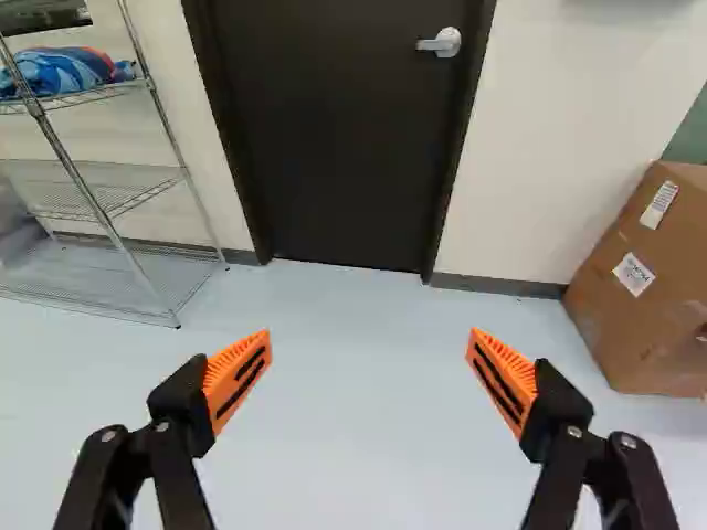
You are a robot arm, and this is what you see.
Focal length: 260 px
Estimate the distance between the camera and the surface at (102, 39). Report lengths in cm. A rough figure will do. 90 cm
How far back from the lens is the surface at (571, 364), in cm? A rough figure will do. 102 cm
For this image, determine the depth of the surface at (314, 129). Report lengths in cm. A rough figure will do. 107 cm
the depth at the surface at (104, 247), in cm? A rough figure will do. 157 cm
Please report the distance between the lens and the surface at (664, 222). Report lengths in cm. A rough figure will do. 81 cm
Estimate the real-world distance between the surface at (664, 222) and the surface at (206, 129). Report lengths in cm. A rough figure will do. 170 cm
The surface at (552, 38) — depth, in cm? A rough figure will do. 73 cm
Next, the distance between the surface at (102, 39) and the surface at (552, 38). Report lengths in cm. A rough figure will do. 151 cm
